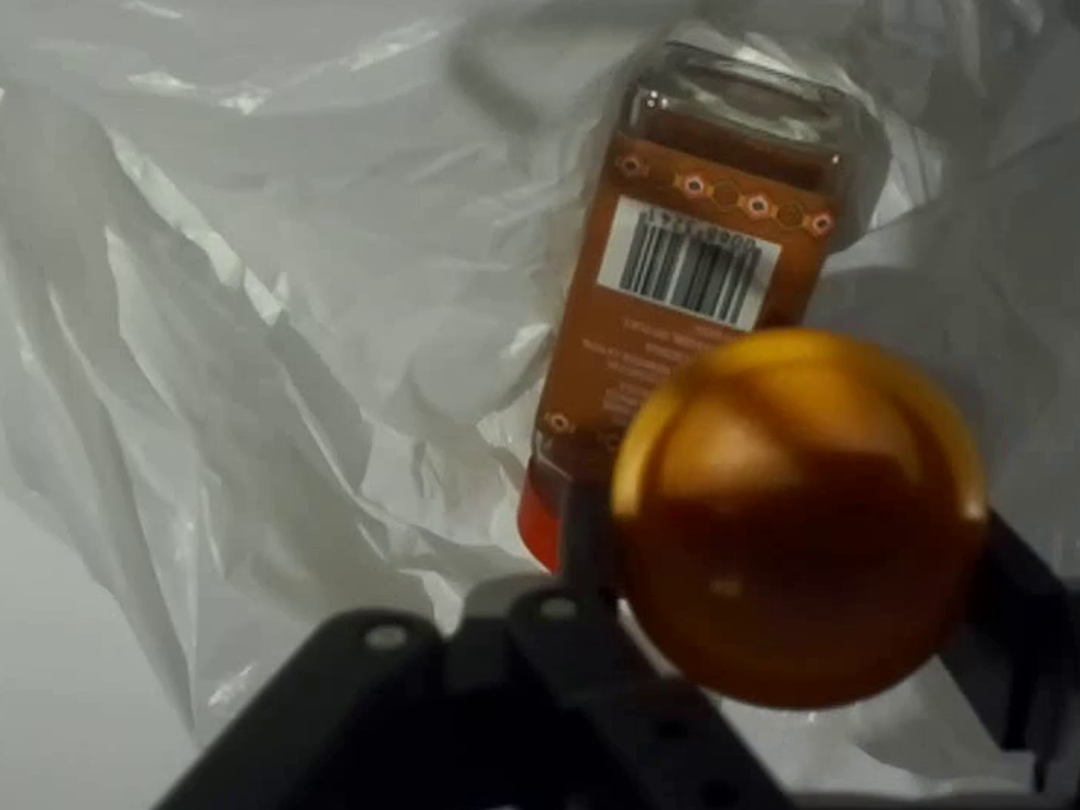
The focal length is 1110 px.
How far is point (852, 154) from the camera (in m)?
0.193
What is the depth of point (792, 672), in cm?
14.6
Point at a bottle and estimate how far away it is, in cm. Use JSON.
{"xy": [728, 160], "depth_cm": 19.0}
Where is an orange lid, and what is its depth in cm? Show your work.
Location: (796, 484)
Edges: (750, 701), (839, 336)
Size in pixels = √((839 - 750)² + (701 - 336)²) = 376 px
Actual size ≈ 4.9 cm
Depth = focal length · actual size / size in pixels = 1110 · 4.9 / 376 = 14.5 cm
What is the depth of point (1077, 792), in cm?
10.3
